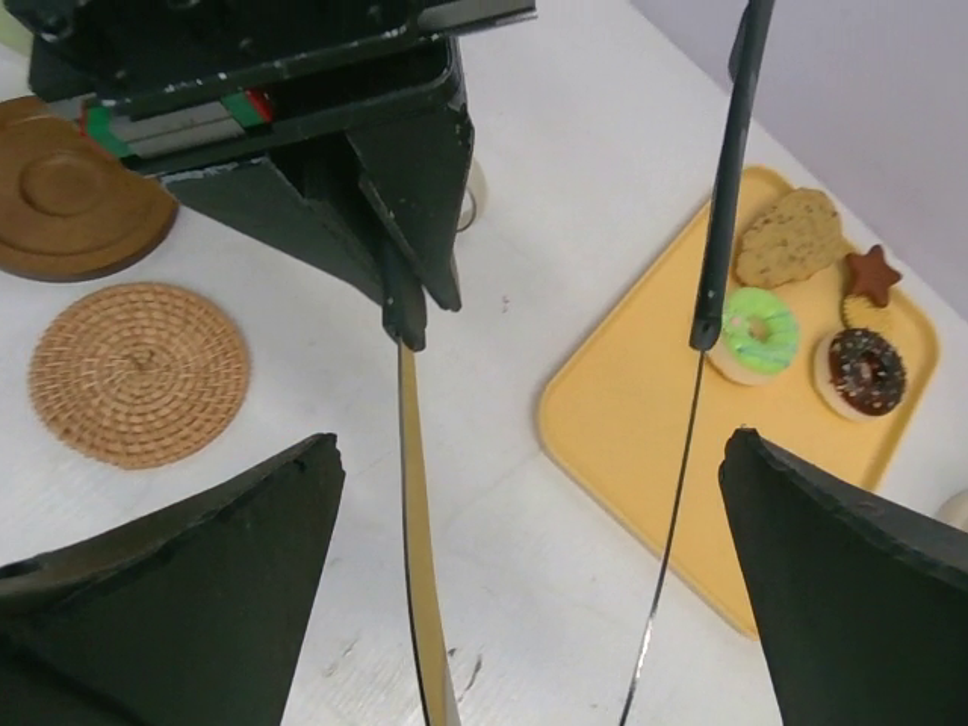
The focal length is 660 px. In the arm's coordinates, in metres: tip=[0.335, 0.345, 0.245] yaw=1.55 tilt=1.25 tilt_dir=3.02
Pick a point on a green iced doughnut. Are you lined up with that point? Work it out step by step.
Green iced doughnut: pixel (755, 348)
Spot straight below the gripper: (412, 541)
Offset right in the picture ≈ 0.211 m
Offset up in the picture ≈ 0.127 m
Picture right, in the arm's axes = (cos(yaw), sin(yaw)) = (cos(1.55), sin(1.55)) = (0.021, 1.000)
Picture up, in the arm's axes = (-sin(yaw), cos(yaw)) = (-1.000, 0.021)
Move = offset right × picture right + offset up × picture up = 0.211 × (0.021, 1.000) + 0.127 × (-1.000, 0.021) = (-0.123, 0.214) m
Goal = tip + move = (0.335, 0.345) + (-0.123, 0.214) = (0.212, 0.559) m
Distance to move = √((-0.123)² + 0.214²) = 0.247 m
Lined up (within 0.02 m)? 0.247 ≥ 0.02, so no
